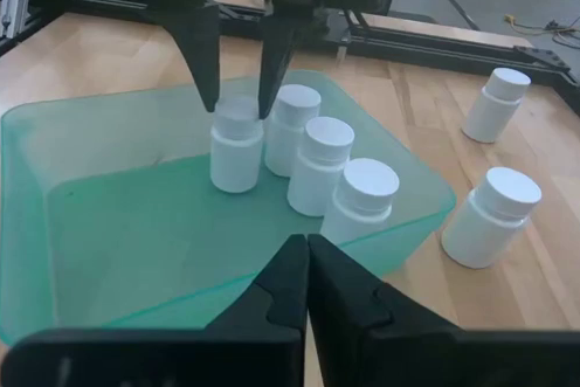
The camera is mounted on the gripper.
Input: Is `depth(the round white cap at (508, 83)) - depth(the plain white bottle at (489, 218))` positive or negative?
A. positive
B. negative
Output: A
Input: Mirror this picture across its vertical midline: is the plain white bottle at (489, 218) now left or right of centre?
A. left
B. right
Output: A
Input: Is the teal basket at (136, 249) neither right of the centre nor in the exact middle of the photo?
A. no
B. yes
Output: B
